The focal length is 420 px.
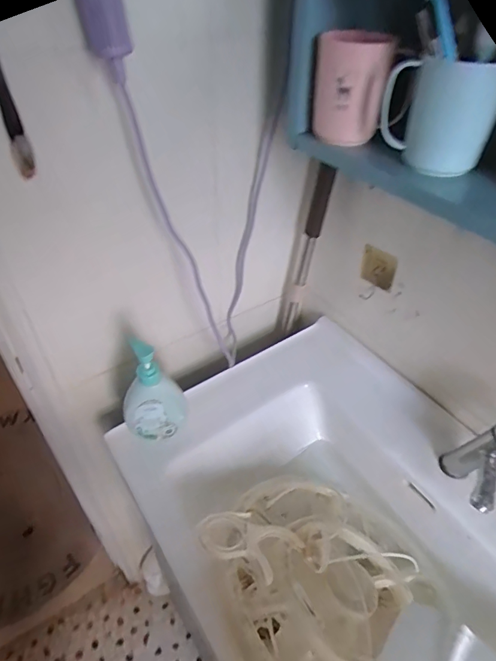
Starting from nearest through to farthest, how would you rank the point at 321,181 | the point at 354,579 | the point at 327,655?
the point at 327,655 < the point at 354,579 < the point at 321,181

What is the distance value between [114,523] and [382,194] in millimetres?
970

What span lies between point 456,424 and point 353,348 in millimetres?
209

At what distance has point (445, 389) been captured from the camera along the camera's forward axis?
665 mm

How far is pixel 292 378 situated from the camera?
2.499 feet

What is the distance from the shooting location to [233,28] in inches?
20.59

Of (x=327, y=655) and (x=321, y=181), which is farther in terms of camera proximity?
(x=321, y=181)

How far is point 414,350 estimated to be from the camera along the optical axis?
69.3 cm

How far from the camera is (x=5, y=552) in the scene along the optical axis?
1310mm

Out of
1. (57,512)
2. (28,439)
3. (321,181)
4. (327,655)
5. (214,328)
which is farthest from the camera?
(28,439)

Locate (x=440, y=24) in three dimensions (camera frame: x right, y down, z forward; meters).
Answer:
(0.155, -0.246, 0.338)

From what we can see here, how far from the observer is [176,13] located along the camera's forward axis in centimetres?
43.4

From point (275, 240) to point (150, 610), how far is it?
1101 mm

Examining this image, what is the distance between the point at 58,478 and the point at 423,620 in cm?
136.4

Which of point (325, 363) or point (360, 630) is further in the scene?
point (325, 363)

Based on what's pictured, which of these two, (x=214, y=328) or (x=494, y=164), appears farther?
(x=214, y=328)

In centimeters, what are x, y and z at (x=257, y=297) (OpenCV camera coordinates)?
(1.9, -6.3, 79.3)

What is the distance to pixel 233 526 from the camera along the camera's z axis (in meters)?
0.550

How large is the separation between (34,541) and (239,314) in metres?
1.106

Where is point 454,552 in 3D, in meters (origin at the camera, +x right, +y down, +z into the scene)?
(0.294, 0.315, 0.597)

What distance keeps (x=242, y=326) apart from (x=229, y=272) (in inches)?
5.89

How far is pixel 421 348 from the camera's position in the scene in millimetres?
683

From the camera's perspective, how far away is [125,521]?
1.051 m
